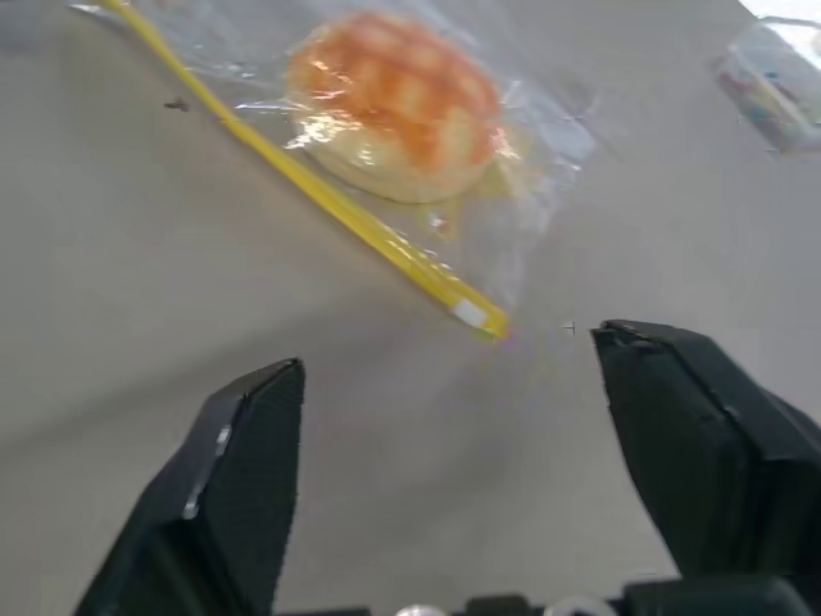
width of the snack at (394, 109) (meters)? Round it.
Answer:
0.09 m
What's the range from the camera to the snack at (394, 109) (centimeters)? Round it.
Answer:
19 cm
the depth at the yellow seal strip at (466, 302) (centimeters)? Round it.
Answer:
19 cm
